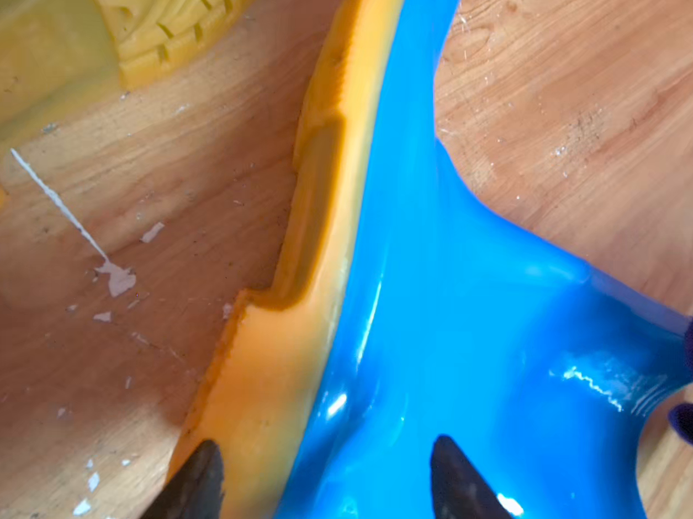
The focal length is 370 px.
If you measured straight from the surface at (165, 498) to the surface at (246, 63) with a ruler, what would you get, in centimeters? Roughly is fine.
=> 16 cm
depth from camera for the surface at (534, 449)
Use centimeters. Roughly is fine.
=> 20 cm
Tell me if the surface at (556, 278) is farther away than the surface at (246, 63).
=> Yep
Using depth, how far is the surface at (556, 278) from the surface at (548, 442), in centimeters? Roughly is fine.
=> 8 cm
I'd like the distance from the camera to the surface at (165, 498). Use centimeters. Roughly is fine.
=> 7 cm
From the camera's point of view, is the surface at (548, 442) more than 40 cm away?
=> Nope
